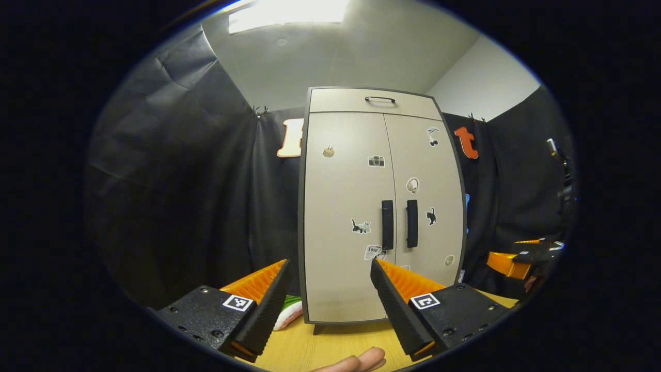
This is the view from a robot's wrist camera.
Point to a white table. This photo doesn't show any white table.
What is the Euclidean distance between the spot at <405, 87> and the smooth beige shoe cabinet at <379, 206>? Around 240.1cm
